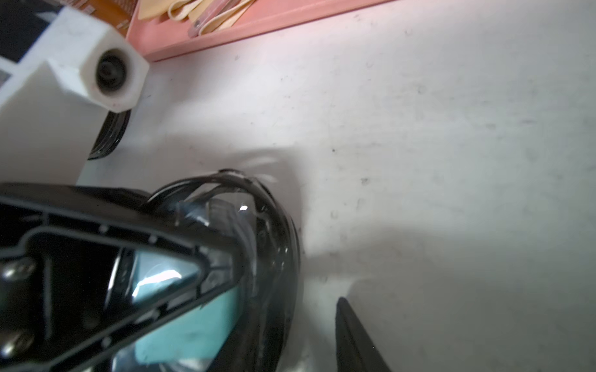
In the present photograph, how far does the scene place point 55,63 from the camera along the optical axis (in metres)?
0.081

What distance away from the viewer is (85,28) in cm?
8.6

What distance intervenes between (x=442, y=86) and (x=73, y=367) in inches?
6.94

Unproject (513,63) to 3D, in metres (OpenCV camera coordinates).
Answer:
(0.093, -0.049, 0.094)

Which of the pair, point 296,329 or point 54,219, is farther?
point 296,329

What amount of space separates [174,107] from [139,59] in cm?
8.7

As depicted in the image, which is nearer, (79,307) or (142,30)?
(79,307)

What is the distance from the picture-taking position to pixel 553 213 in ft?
0.260

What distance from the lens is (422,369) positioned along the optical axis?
0.084 metres

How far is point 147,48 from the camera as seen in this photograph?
0.218 m

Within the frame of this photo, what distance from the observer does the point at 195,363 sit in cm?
9.1

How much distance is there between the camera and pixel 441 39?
0.356 feet

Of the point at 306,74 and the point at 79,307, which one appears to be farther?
the point at 306,74

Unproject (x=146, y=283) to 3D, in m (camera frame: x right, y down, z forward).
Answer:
(-0.059, 0.035, 0.085)

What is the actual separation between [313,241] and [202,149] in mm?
104

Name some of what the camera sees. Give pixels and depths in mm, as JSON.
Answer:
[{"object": "teal plug adapter", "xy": [188, 328], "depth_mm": 88}]

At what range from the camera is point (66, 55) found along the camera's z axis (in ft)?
0.270

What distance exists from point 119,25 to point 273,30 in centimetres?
18.7
